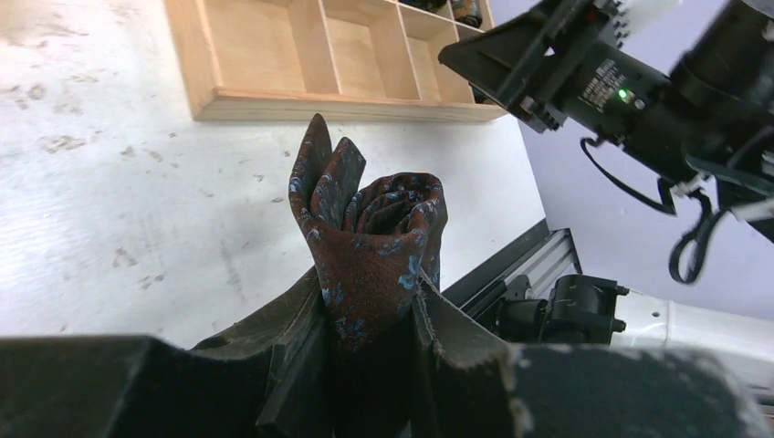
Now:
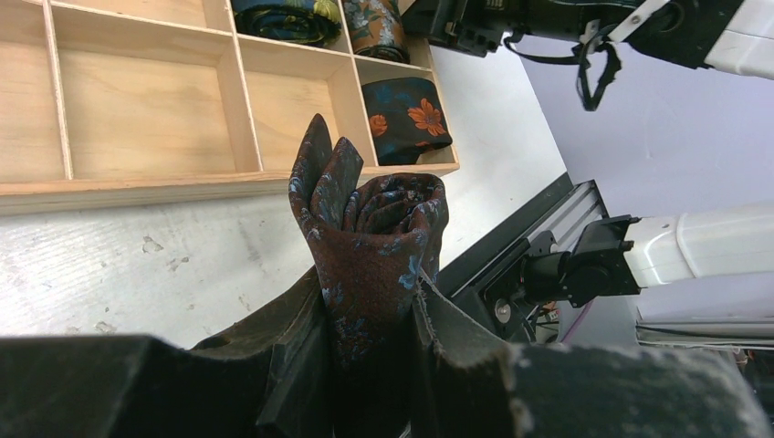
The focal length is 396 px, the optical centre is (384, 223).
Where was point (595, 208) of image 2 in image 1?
[568, 256]
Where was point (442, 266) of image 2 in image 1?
hidden
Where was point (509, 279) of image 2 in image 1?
[485, 321]
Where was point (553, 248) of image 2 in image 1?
[528, 293]
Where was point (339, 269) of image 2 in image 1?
on the gripper
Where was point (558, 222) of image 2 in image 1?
[534, 266]
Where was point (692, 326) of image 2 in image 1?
hidden
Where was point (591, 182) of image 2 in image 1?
[567, 230]
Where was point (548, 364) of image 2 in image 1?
on the gripper
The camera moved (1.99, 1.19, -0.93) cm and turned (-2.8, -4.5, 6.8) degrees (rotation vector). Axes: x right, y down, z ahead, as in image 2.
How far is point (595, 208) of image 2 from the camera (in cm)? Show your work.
In image 1: (568, 256)
Lens distortion: small
Without the rotation = (568, 256) rotated by (2.8, 4.5, -6.8) degrees = (609, 213)
Parallax in x = 609 - 595 = 14 px
Pixels from centre = 609 - 384 = 225 px
Depth = (focal length * move right - pixels from centre * move ahead) / parallax = (396 * 1.99 - 225 * (-0.93)) / 14 = (788.04 - (-209.25)) / 14 = 997.29 / 14 = 71.2 cm
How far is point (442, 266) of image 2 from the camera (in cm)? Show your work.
In image 1: hidden, so can't triangulate
Depth ≈ 45.0 cm
